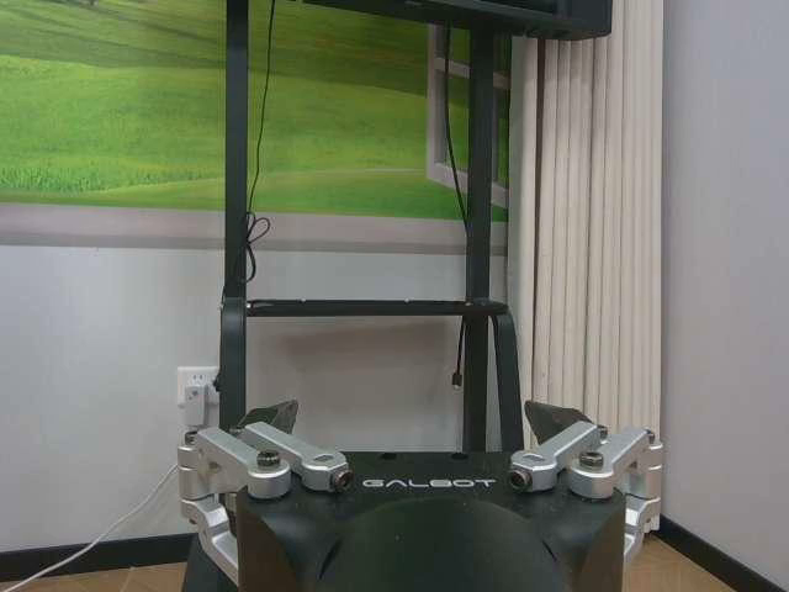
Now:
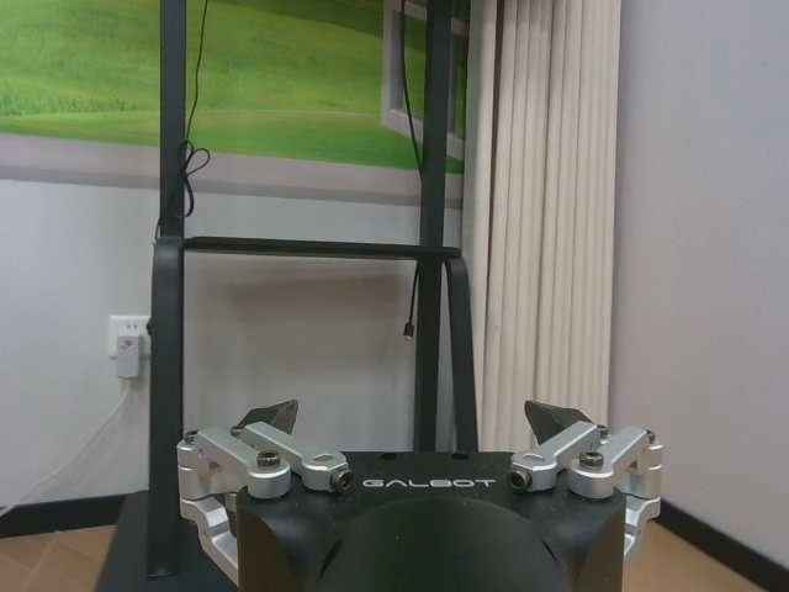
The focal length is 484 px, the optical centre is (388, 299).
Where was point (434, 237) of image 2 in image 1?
[480, 285]
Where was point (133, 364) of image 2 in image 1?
[200, 413]
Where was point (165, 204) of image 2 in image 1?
[230, 271]
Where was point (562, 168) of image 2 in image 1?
[607, 215]
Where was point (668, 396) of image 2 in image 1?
[724, 445]
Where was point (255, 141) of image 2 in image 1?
[309, 200]
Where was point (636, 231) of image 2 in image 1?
[685, 275]
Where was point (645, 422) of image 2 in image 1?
[700, 470]
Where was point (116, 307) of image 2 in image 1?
[184, 359]
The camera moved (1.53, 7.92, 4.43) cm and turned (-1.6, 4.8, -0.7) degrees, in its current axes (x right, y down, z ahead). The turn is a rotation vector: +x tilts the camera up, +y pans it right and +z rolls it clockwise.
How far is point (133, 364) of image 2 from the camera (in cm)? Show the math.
In image 1: (200, 413)
Lens distortion: small
Corrected for the turn = (200, 413) rotated by (1.6, -4.8, 0.7) degrees = (152, 400)
Disparity in y = 400 - 364 = 36 px
Pixels from centre = 400 - 299 = 101 px
Depth = (focal length * move down - pixels from centre * move ahead) / disparity = (484 * 7.92 - 101 * 4.43) / 36 = (3833.28 - 447.43) / 36 = 3385.85 / 36 = 94.1 cm
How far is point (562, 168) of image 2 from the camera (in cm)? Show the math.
In image 1: (607, 215)
Lens distortion: small
Corrected for the turn = (607, 215) rotated by (1.6, -4.8, 0.7) degrees = (562, 206)
Disparity in y = 206 - 168 = 38 px
Pixels from centre = 206 - 299 = -93 px
Depth = (focal length * move down - pixels from centre * move ahead) / disparity = (484 * 7.92 - (-93) * 4.43) / 38 = (3833.28 - (-411.99)) / 38 = 4245.27 / 38 = 111.7 cm
